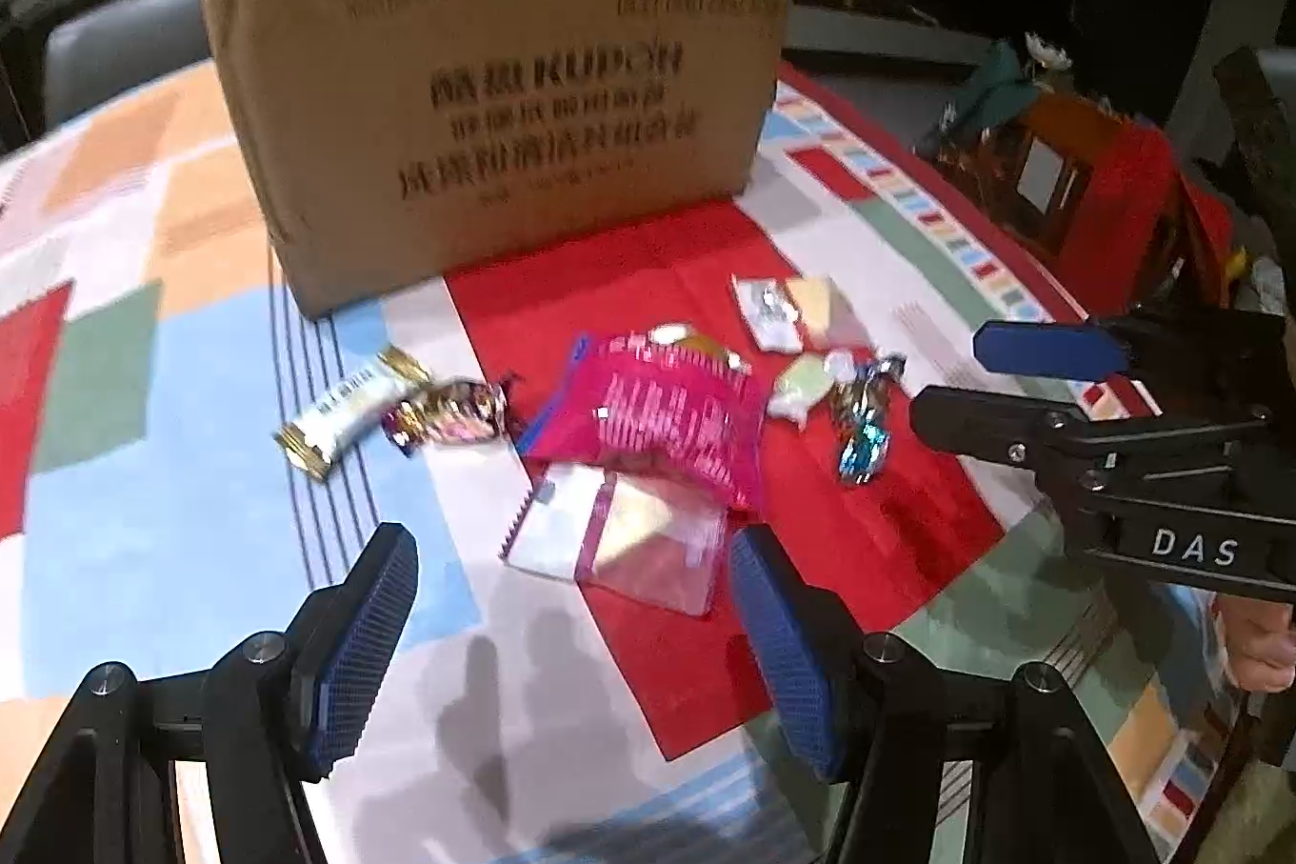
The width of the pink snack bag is 4.2 cm.
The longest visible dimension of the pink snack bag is 6.7 cm.
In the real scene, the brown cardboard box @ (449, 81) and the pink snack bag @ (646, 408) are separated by 12.7 cm, point to point.
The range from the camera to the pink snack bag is 17.6 cm.
